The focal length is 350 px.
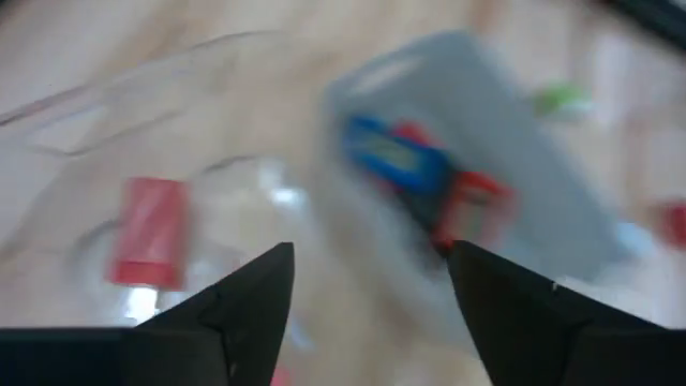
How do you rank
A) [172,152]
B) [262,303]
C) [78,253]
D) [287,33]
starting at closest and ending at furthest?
1. [262,303]
2. [78,253]
3. [172,152]
4. [287,33]

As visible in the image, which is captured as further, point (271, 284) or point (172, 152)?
point (172, 152)

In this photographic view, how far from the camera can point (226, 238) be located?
0.228 metres

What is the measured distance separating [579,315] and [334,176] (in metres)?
0.212

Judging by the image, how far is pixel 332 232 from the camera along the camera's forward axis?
0.822 feet

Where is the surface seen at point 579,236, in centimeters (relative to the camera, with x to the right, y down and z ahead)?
(17.5, 3.0, 25.8)

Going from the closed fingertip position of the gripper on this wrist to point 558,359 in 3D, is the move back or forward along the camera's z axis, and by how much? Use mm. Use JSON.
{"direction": "back", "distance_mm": 48}

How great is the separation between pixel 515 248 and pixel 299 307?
0.187m

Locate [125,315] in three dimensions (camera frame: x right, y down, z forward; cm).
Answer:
(-12.7, 6.9, 19.8)

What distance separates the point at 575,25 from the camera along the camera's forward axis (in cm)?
43.2

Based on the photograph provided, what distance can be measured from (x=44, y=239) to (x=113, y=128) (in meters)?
0.079

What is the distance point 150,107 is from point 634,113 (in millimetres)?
508

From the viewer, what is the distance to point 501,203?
0.862ft

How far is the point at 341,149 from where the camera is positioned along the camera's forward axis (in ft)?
0.892

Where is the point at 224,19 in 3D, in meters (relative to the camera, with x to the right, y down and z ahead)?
(-0.099, -0.145, 0.282)

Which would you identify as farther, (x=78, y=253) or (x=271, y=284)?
(x=78, y=253)

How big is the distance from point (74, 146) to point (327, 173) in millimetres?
166

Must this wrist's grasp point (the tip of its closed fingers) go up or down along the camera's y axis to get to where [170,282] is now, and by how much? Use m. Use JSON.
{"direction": "down", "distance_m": 0.027}

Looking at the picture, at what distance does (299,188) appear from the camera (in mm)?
254

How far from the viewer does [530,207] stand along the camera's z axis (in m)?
0.282

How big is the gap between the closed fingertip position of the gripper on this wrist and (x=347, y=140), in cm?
14.6

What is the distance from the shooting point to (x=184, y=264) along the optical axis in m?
0.216

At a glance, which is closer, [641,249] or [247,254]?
[247,254]

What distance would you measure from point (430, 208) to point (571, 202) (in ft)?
0.337

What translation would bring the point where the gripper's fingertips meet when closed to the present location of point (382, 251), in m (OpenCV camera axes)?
(0.017, 0.021, 0.147)

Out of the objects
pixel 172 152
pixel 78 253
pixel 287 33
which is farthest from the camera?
pixel 287 33

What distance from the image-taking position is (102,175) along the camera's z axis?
218 millimetres
